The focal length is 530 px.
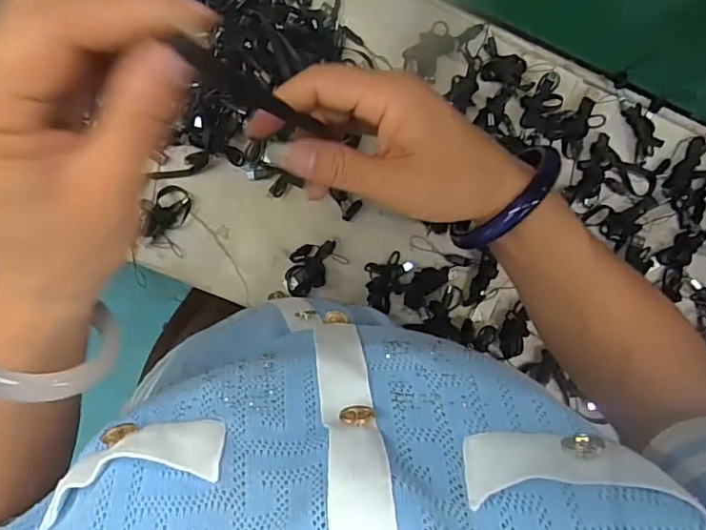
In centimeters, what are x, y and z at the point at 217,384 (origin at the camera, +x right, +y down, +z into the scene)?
(-6.9, 6.1, 26.7)

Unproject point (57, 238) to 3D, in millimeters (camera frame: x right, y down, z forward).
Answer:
(-98, -9, 171)

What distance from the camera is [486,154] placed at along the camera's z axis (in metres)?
0.26

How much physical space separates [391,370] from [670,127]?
454 mm

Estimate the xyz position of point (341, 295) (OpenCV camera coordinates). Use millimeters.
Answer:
(-12, 31, 525)

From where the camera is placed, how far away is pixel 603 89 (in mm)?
538

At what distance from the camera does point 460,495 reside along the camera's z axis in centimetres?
22.9

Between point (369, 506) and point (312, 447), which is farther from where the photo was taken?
point (312, 447)

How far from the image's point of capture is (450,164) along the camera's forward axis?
0.839 feet

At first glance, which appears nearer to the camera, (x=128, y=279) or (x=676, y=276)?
(x=676, y=276)

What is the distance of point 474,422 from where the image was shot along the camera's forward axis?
251 millimetres

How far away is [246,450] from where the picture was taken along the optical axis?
0.24 meters

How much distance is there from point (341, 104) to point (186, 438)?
171 millimetres

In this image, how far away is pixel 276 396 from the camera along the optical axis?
0.27 m

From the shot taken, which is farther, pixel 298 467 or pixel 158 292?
pixel 158 292

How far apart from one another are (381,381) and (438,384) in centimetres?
2.8

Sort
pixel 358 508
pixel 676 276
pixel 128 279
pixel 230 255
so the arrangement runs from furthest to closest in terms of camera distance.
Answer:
pixel 128 279
pixel 676 276
pixel 230 255
pixel 358 508

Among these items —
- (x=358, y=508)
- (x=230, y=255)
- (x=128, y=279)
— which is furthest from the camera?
(x=128, y=279)

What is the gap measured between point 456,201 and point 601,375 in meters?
0.16

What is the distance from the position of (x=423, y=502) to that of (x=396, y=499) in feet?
0.04

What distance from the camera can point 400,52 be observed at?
0.52m

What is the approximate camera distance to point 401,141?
0.25m

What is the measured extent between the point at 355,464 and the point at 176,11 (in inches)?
7.17
